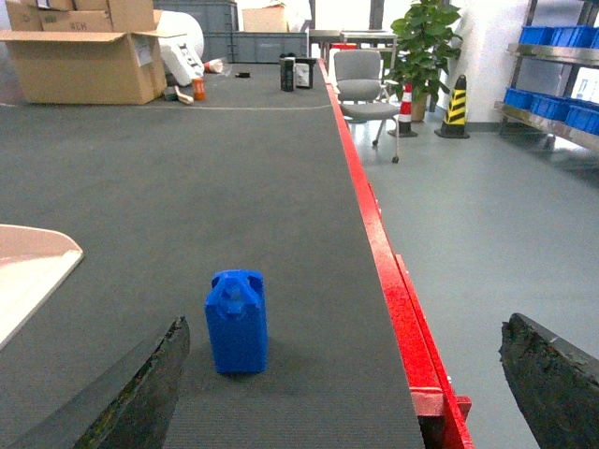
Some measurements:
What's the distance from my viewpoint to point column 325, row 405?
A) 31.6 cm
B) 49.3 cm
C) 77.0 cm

A)

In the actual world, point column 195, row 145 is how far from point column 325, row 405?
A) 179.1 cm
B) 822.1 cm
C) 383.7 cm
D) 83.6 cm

D)

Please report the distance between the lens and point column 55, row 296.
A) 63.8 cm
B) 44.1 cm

B)

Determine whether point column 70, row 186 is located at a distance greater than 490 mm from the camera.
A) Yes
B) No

A)

